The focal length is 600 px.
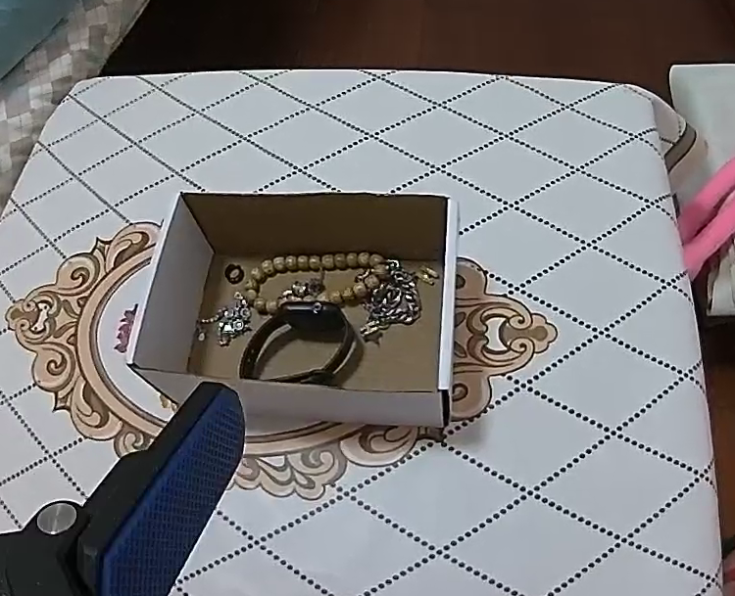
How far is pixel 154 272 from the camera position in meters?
0.338

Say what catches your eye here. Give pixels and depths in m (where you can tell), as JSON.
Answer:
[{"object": "sparkly trinket", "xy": [229, 320], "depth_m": 0.393}, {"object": "small dark ring", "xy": [234, 273]}, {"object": "small open cardboard box", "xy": [161, 296], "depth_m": 0.346}, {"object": "black wristband", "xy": [303, 342], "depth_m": 0.382}, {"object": "patterned table", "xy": [499, 530], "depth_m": 0.316}, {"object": "wooden bead bracelet", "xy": [322, 261]}]

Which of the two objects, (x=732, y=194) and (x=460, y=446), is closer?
(x=460, y=446)

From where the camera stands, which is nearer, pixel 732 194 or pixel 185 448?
pixel 185 448

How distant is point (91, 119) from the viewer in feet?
1.664

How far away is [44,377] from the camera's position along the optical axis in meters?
0.393

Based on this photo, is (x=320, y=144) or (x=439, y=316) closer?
(x=439, y=316)

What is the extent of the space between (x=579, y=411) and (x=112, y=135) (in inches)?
17.22

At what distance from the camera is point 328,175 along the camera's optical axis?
44.3cm

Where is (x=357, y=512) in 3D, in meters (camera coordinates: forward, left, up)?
(0.332, 0.010, -0.123)

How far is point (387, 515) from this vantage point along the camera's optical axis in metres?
0.330

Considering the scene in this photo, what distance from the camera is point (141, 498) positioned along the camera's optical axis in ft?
0.274

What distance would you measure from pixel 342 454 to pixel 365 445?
14 mm

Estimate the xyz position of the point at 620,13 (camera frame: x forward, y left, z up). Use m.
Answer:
(1.128, -0.539, 0.621)

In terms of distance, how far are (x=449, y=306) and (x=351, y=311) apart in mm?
96

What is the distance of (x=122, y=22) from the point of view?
2.105 feet

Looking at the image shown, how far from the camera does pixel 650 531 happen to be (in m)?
0.300

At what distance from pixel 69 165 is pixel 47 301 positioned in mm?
132
